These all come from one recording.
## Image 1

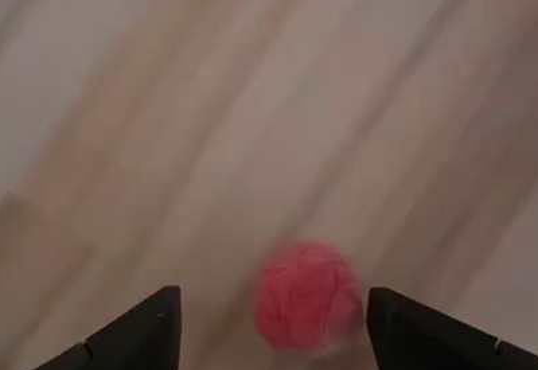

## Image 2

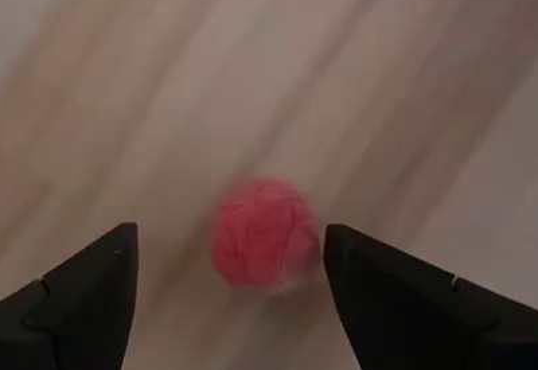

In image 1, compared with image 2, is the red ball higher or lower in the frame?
lower
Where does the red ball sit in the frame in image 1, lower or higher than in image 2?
lower
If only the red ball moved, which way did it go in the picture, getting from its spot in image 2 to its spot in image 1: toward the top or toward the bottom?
toward the bottom
